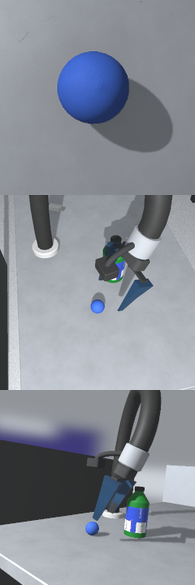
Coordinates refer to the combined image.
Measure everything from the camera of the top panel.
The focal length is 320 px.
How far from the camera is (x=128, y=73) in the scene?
0.20 m

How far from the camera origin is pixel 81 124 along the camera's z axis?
19.5 centimetres

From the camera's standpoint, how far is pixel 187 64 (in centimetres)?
20.6

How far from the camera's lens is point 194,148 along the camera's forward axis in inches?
8.15

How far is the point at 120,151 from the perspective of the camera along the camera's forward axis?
0.651 ft

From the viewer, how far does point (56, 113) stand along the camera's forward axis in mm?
192
